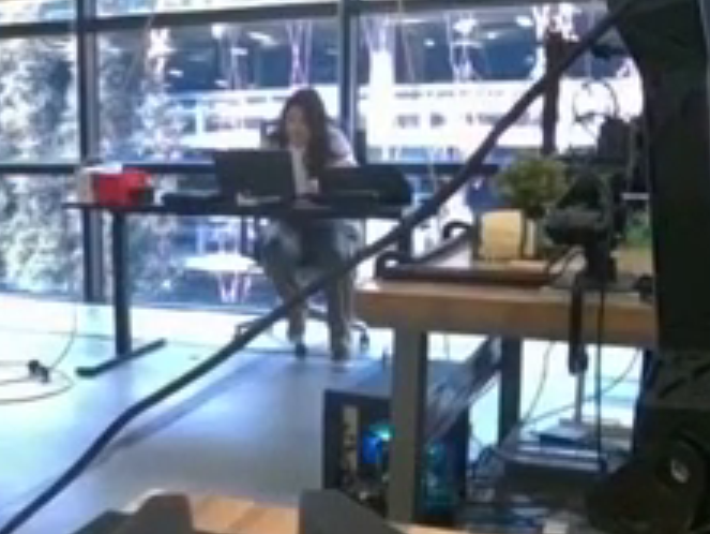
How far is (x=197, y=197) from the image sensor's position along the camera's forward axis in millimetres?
4296

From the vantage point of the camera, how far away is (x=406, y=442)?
1945 millimetres

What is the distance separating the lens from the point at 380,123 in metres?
4.729

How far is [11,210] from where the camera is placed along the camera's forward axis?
517.0cm

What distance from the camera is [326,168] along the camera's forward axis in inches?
166.80

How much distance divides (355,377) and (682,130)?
2181mm

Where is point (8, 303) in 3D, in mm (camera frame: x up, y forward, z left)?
(-184, 5139, 1783)

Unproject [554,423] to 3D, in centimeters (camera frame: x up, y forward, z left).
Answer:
(-44.1, 304.8, -54.0)

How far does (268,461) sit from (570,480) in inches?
44.28

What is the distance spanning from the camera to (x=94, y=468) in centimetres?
331.8

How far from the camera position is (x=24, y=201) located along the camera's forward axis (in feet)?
16.863

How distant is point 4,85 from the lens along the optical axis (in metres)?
5.129

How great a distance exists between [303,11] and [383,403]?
2.726m

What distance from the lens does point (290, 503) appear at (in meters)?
3.079

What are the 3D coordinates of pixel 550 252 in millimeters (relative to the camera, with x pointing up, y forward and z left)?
(26, 2237, -384)

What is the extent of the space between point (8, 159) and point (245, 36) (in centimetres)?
139.5

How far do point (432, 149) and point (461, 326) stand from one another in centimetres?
287.4

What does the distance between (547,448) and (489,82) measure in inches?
84.87
